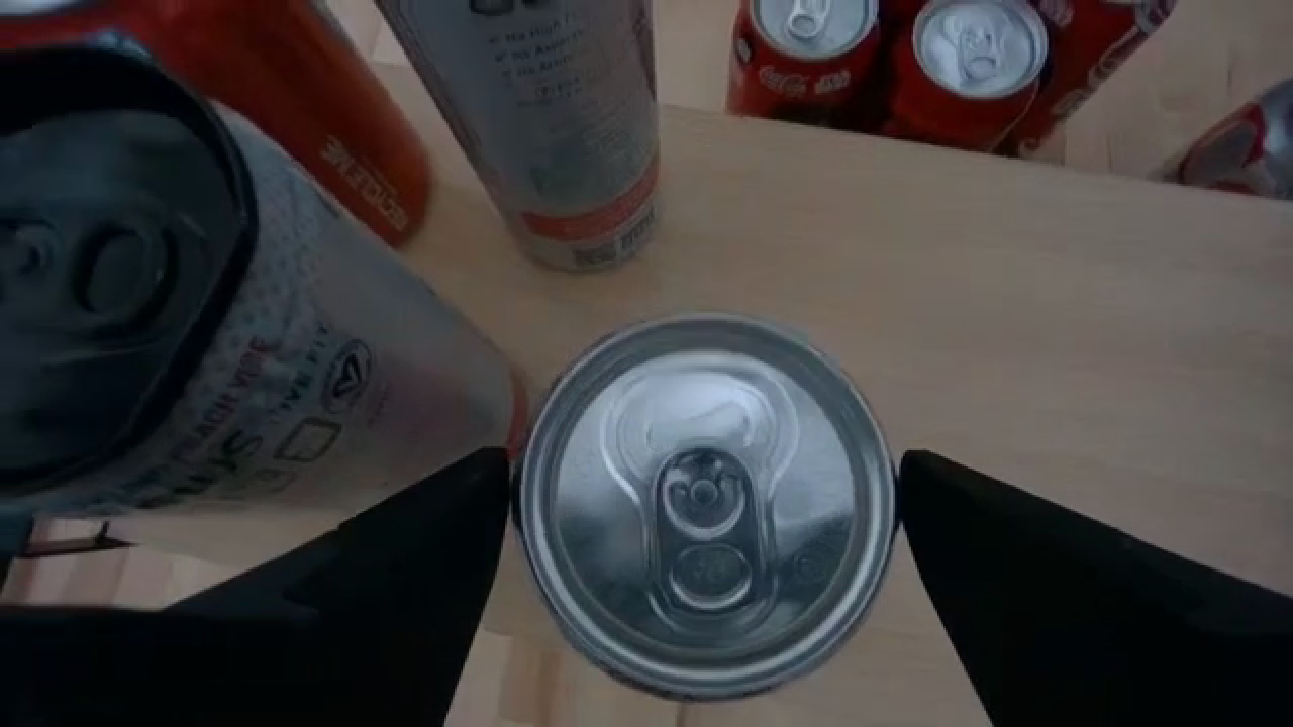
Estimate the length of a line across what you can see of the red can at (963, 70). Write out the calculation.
Physical span ≈ 5.8 cm
Opposite edges: (894, 58), (1037, 83)
Apparent span = √((1037 - 894)² + (83 - 58)²) = 145 px
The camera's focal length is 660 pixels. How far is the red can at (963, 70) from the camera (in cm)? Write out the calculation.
Depth = focal length · physical span / apparent span = 660 · 5.8 / 145 = 26.4 cm
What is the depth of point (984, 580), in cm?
8.4
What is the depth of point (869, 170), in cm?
23.8
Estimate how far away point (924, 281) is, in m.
0.229
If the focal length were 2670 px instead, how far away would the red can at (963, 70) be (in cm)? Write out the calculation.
Depth = focal length · physical span / apparent span = 2670 · 5.8 / 145 = 106.8 cm
